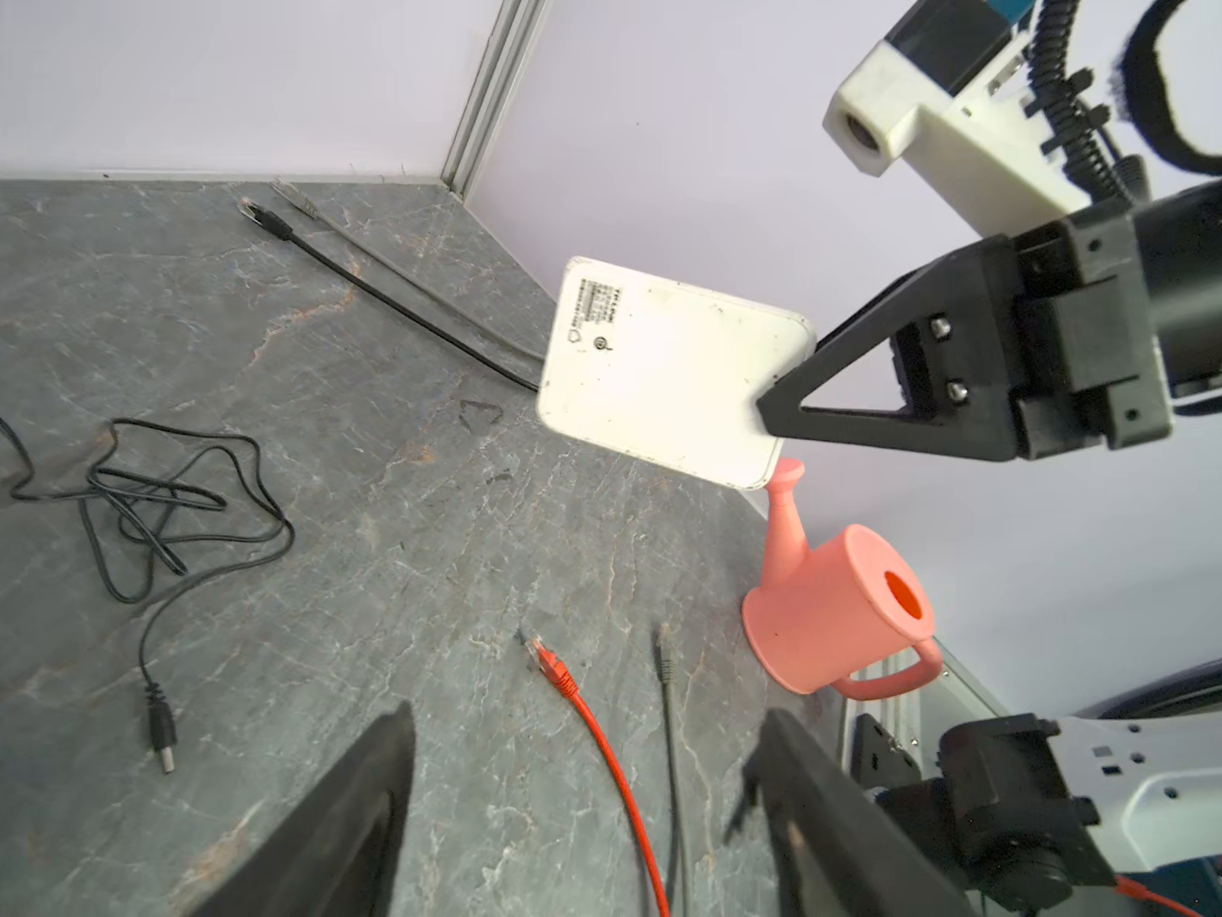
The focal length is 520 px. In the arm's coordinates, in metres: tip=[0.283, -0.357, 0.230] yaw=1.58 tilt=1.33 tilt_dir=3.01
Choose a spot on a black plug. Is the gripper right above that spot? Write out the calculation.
Black plug: pixel (160, 714)
Going straight down, the gripper lands: below the picture
Offset right in the picture ≈ -0.090 m
Offset up in the picture ≈ 0.062 m
Picture right, in the arm's axes = (cos(yaw), sin(yaw)) = (cos(1.58), sin(1.58)) = (-0.009, 1.000)
Picture up, in the arm's axes = (-sin(yaw), cos(yaw)) = (-1.000, -0.009)
Move = offset right · picture right + offset up · picture up = -0.090 · (-0.009, 1.000) + 0.062 · (-1.000, -0.009) = (-0.061, -0.091) m
Goal = tip + move = (0.283, -0.357) + (-0.061, -0.091) = (0.222, -0.448) m
Distance to move = √((-0.061)² + (-0.091)²) = 0.110 m
Lined up (within 0.02 m)? 0.110 ≥ 0.02, so no
